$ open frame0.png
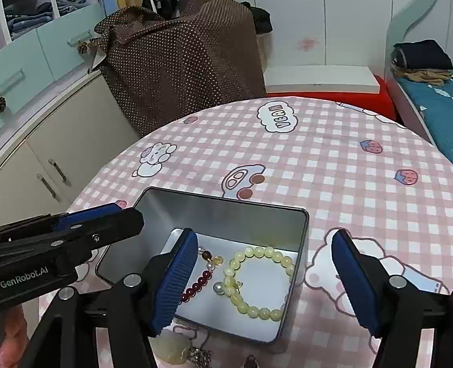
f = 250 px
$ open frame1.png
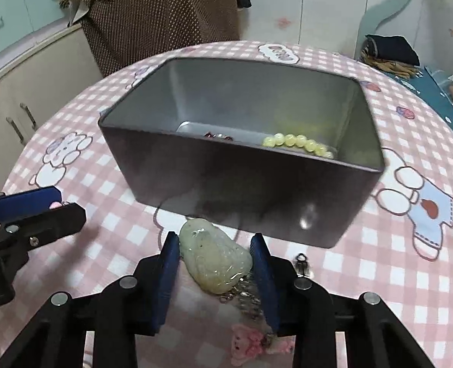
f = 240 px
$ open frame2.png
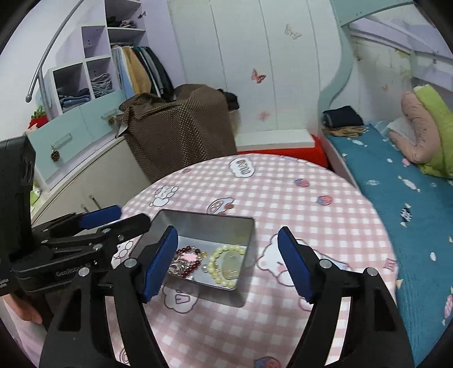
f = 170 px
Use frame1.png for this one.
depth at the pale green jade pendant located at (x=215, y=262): 109 mm
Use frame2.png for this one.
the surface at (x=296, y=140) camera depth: 1221 mm
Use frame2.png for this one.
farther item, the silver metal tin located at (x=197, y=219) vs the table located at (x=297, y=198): the table
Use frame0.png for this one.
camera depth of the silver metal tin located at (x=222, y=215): 204 mm
